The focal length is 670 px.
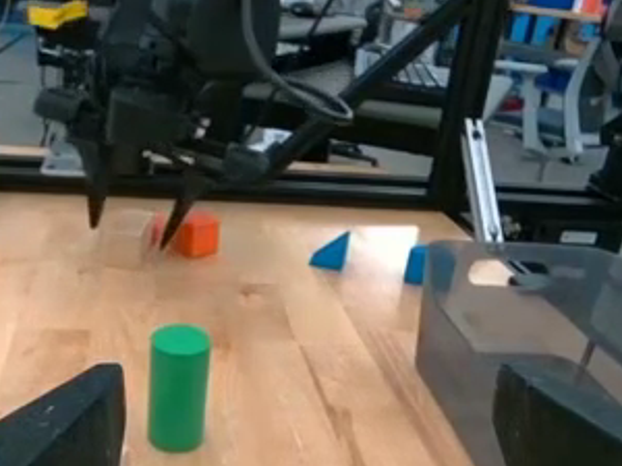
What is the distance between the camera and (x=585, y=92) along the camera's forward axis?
10.737 feet

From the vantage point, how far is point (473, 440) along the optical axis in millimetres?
363

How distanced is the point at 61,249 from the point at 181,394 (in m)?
0.278

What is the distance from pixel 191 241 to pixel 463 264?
23.0 cm

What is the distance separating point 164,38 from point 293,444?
0.922 ft

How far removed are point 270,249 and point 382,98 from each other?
0.457 meters

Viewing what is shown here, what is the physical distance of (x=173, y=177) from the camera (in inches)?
27.98

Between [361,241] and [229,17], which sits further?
[361,241]

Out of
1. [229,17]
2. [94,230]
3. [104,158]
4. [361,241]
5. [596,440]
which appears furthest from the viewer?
[361,241]

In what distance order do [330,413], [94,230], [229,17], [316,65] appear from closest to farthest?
1. [330,413]
2. [229,17]
3. [94,230]
4. [316,65]

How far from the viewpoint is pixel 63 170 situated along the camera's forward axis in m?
0.676

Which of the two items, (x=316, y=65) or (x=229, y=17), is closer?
(x=229, y=17)

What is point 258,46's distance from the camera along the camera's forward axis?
430 mm

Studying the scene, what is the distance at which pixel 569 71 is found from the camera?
3.546 m

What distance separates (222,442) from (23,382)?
0.122 m

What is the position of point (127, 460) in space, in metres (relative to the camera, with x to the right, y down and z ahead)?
(-0.092, 0.114, 0.320)

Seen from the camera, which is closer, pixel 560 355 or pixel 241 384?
pixel 241 384

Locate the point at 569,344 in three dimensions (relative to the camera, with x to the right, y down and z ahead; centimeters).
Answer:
(18.1, 8.0, 49.0)

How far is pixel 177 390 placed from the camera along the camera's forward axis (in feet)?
1.044

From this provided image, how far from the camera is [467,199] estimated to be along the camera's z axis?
776 millimetres

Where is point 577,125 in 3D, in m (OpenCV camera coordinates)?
(1.219, -0.490, 3.283)

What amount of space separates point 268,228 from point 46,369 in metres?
0.309

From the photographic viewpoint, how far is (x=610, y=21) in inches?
121.71
